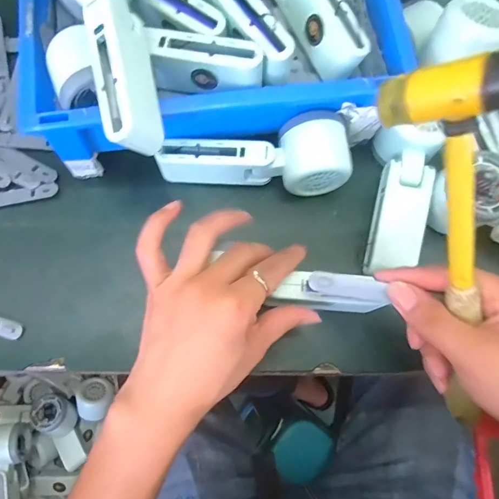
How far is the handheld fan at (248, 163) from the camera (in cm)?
35.8
